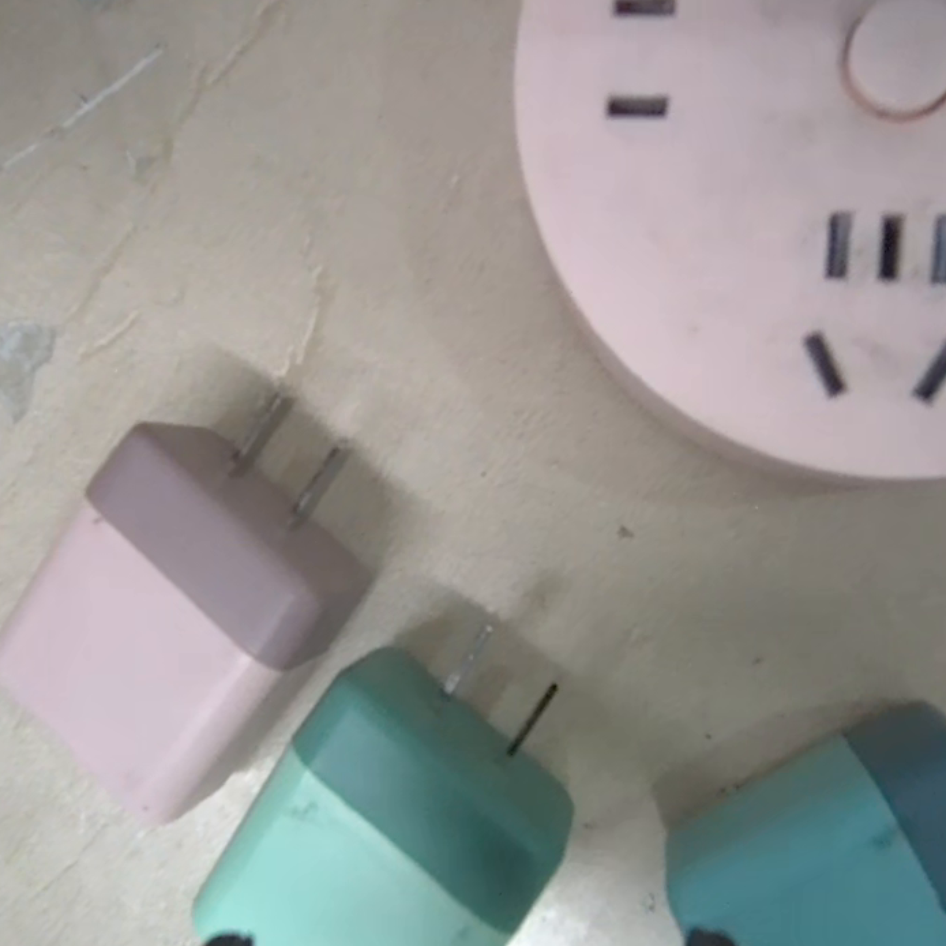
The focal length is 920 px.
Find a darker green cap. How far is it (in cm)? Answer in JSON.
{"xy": [439, 796], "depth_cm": 12.9}
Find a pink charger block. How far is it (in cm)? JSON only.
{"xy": [168, 620], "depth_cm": 13.6}
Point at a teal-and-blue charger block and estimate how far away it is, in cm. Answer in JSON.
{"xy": [904, 919], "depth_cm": 11.7}
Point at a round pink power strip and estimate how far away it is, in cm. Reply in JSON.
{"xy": [945, 168], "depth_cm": 11.6}
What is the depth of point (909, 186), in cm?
11.6
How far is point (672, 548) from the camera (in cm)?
15.0
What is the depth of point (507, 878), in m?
0.127
